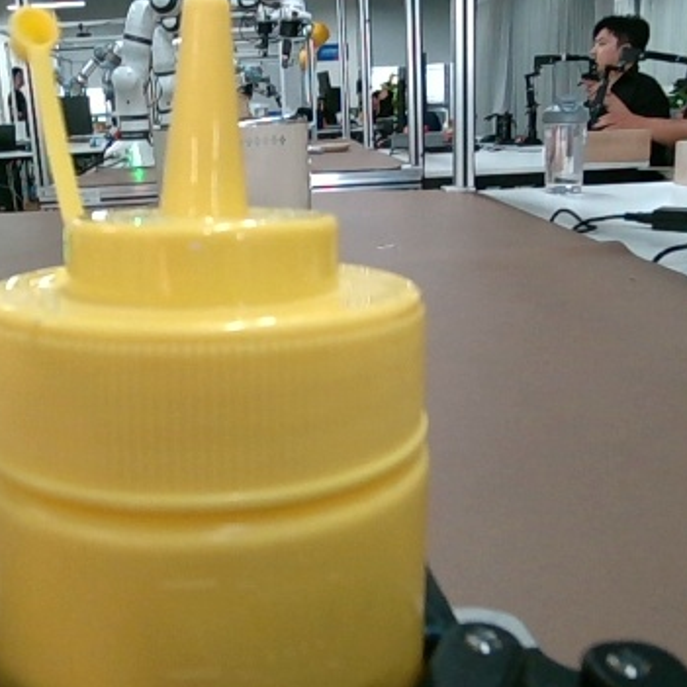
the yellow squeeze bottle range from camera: 8.0 cm
